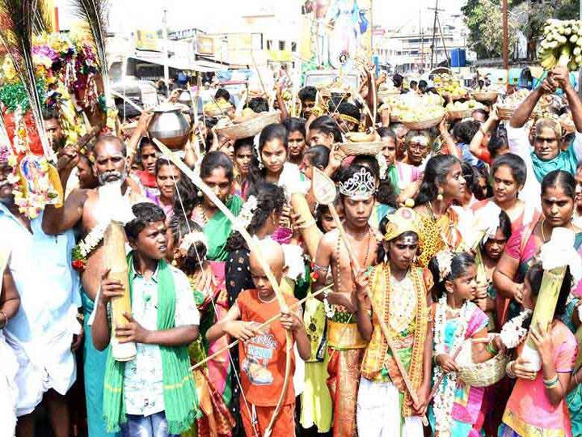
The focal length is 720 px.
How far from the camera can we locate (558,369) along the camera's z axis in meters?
3.51

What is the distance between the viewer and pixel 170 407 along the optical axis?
3.63m

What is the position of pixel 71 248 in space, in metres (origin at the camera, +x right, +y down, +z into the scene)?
(-1.35, 0.18, 4.43)

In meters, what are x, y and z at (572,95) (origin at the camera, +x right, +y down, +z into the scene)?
(1.83, -0.80, 4.66)

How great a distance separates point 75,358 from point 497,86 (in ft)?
39.1

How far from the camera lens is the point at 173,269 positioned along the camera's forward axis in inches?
151

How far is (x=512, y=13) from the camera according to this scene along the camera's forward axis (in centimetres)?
3978

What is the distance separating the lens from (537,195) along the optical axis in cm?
527

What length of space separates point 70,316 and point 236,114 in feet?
10.9

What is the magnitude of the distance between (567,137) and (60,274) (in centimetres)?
509

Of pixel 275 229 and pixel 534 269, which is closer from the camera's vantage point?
pixel 534 269

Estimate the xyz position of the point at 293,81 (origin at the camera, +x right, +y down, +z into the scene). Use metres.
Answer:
(0.04, -1.71, 8.93)

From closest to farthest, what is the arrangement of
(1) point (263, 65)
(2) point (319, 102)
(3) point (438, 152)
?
(3) point (438, 152), (2) point (319, 102), (1) point (263, 65)

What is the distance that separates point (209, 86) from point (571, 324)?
18195 mm

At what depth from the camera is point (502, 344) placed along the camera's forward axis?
12.4 feet

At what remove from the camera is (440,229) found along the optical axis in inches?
183

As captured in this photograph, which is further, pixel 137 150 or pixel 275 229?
pixel 137 150

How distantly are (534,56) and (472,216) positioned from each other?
1546 inches

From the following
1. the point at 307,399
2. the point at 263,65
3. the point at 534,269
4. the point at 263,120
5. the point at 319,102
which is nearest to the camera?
the point at 534,269

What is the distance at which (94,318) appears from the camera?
3619mm

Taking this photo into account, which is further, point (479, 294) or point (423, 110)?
point (423, 110)

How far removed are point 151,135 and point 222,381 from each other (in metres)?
1.88

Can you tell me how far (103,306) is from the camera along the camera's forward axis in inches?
140
